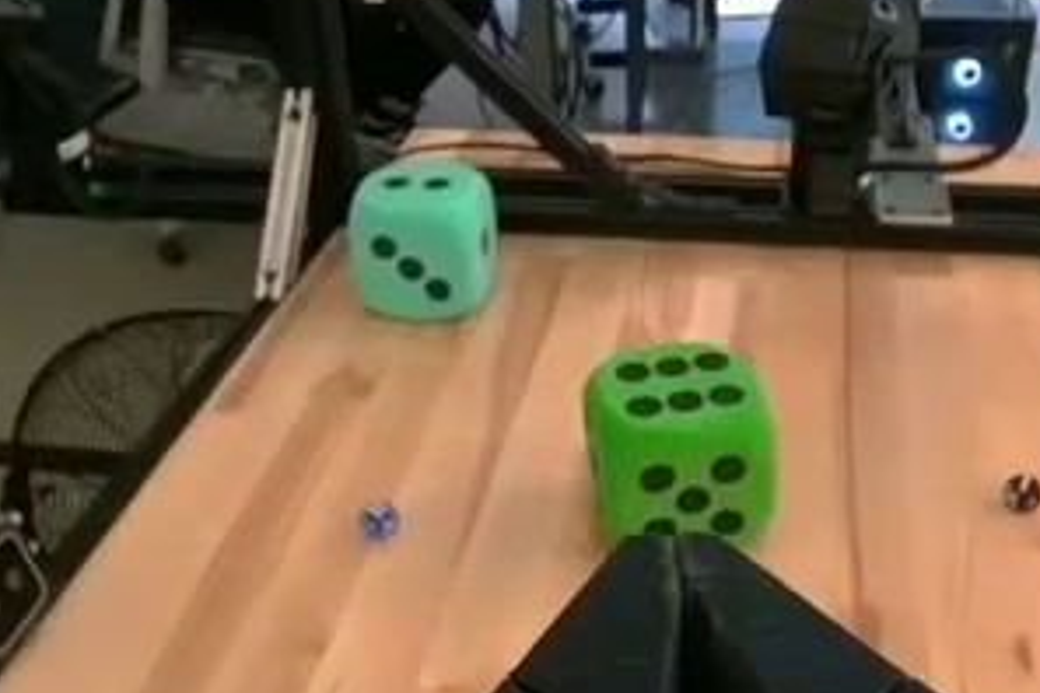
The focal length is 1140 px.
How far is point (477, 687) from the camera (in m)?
0.49
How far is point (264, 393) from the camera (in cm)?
67.8
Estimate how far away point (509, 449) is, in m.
0.62
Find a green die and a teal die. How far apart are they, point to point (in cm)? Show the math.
Green die: pixel (677, 411), depth ~ 52.3 cm
Teal die: pixel (421, 215), depth ~ 69.9 cm
Offset across the image ~ 18.5 cm
Depth offset = 69.9 - 52.3 = 17.6 cm
Distance = sqrt(offset across the image**2 + depth offset**2) = sqrt(18.5**2 + 17.6**2) = 25.5 cm
